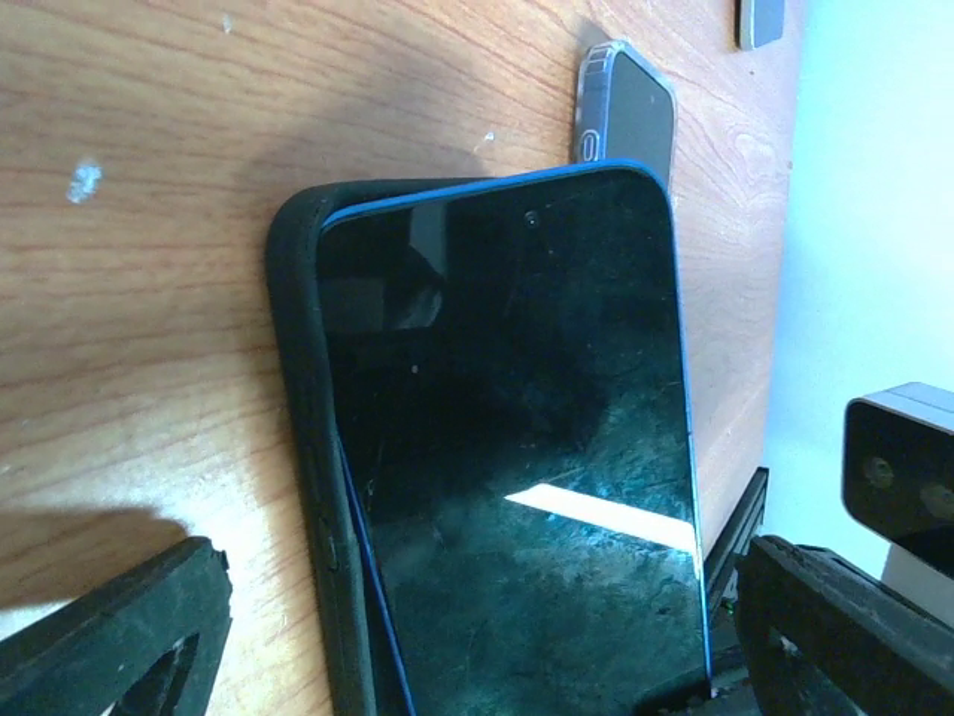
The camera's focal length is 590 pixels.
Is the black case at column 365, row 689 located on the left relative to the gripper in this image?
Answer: yep
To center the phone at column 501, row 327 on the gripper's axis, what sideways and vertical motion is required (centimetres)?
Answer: right by 0.4 centimetres; up by 3.1 centimetres
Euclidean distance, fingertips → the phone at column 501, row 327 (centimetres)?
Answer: approximately 4.3 centimetres
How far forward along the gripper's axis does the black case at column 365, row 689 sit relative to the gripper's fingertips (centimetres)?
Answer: approximately 0.5 centimetres
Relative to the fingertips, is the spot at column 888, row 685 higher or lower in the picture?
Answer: lower
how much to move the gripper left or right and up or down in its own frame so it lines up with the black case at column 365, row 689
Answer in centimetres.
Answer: left by 2.3 centimetres; down by 3.7 centimetres
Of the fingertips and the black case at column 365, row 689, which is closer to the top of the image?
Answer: the fingertips
